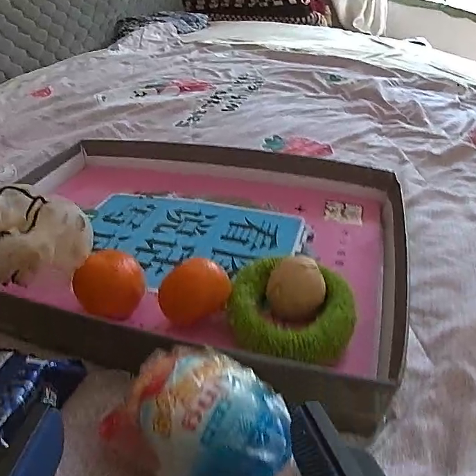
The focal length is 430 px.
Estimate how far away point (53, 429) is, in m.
0.11
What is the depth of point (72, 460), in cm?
17.4
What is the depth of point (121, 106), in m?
0.55
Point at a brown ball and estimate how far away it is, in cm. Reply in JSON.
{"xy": [297, 287], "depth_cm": 20.9}
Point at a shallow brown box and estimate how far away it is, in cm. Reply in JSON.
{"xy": [355, 403], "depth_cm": 16.7}
